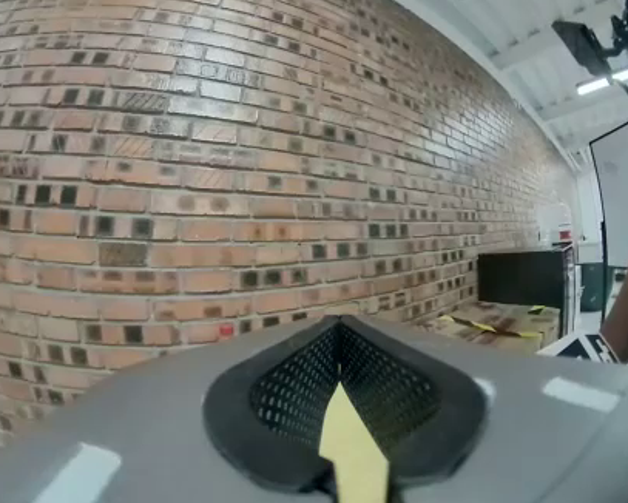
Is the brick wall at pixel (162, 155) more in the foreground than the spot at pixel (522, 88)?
Yes

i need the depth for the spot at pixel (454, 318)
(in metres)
Looks like 0.816 metres.

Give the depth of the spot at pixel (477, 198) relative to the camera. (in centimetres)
Approximately 100.4 centimetres.

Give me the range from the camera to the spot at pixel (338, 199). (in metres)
0.653 metres, roughly.

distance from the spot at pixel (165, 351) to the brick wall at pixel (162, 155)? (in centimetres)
It comes to 43.7 centimetres.

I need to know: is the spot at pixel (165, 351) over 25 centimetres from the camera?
Yes

